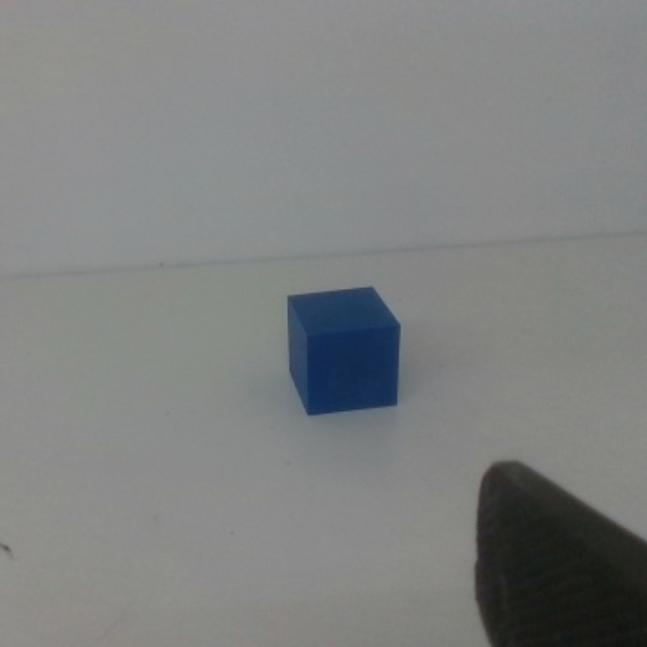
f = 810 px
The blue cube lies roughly 313 mm from the fingertips.
